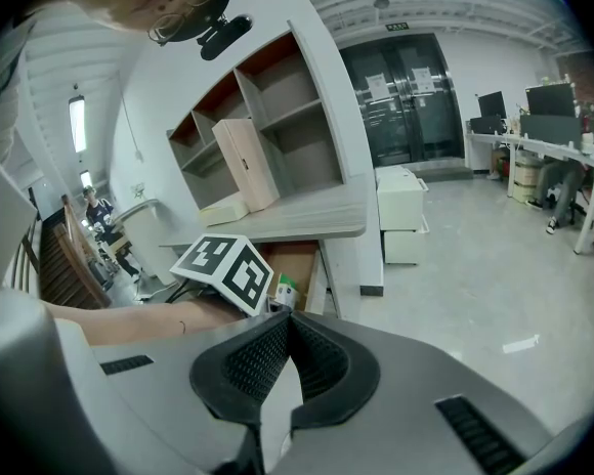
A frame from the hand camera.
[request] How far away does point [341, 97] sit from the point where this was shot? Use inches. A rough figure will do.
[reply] Roughly 17 inches
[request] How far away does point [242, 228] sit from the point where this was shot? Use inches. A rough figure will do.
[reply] Roughly 16 inches
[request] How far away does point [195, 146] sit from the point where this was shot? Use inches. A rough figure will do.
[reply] Roughly 30 inches
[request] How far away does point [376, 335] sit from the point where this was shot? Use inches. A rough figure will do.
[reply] Roughly 3 inches
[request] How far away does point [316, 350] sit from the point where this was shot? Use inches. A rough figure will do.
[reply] Roughly 3 inches
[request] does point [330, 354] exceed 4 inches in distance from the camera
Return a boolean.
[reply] False
